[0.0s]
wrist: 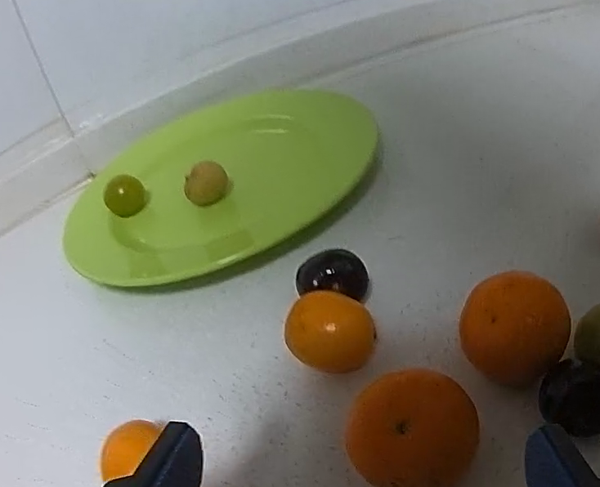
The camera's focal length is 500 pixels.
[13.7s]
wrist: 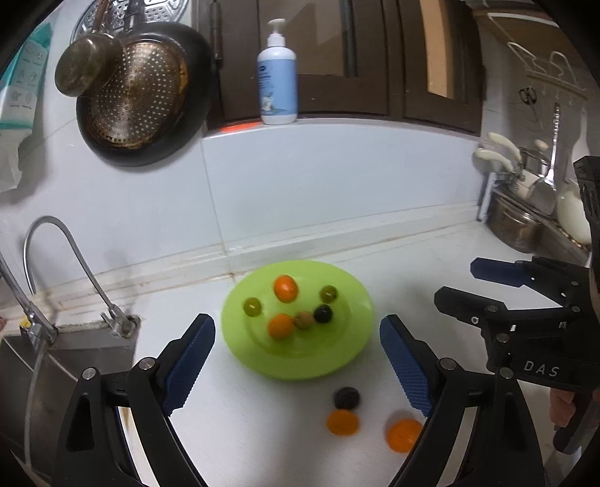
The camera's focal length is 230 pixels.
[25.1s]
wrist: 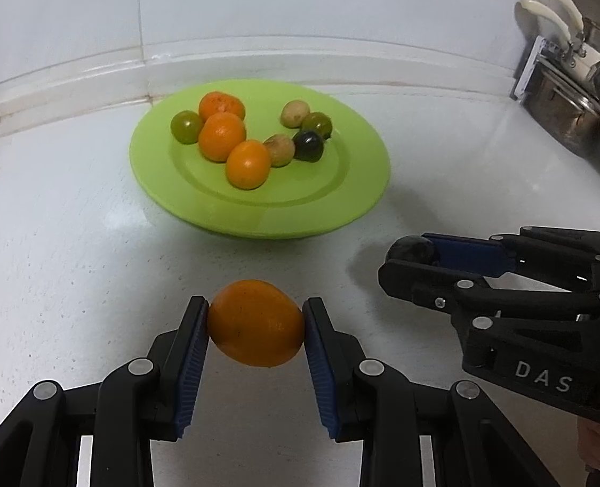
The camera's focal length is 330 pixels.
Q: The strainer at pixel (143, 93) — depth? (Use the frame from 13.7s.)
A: 18.6 cm
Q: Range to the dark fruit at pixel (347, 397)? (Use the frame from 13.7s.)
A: 20.8 cm
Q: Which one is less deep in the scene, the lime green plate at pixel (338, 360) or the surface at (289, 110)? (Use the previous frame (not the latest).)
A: the lime green plate at pixel (338, 360)
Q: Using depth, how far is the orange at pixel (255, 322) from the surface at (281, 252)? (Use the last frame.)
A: 11.3 cm
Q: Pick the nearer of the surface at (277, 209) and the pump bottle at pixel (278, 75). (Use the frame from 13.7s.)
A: the pump bottle at pixel (278, 75)
